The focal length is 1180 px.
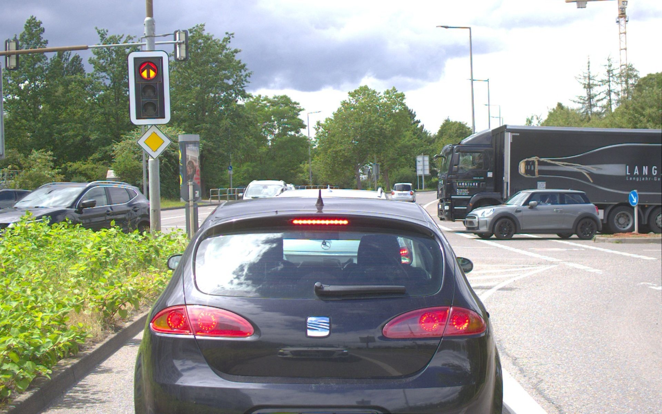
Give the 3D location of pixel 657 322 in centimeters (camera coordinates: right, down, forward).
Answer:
(371, 135, 1337)

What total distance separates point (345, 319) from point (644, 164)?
113 ft

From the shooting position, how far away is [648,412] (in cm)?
814

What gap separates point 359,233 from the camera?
5.42 meters

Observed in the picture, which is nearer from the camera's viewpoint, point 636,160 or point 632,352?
point 632,352

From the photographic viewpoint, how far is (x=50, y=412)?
7.90 metres

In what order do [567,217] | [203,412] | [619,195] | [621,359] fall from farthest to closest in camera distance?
1. [619,195]
2. [567,217]
3. [621,359]
4. [203,412]

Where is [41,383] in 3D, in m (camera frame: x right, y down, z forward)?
(-1.76, 1.09, 7.23)

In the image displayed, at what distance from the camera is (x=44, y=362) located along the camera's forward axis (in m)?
8.04

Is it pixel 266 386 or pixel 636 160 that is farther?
pixel 636 160

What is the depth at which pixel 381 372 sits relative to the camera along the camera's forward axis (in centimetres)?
504

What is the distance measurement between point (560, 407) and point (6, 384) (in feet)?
12.3

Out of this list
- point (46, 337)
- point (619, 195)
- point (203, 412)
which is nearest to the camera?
point (203, 412)

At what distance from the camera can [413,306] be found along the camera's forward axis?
5.18m

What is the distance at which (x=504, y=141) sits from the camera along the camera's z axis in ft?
125

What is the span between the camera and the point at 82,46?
120ft

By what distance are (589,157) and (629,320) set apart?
24970mm

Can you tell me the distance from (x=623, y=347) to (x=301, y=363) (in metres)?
6.99

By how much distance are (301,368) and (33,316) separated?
4857mm

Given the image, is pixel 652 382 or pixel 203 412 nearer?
pixel 203 412

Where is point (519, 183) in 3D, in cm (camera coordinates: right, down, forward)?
(625, -62, 3877)

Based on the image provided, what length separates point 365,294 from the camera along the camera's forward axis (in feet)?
18.7

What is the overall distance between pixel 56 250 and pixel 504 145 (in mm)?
24380
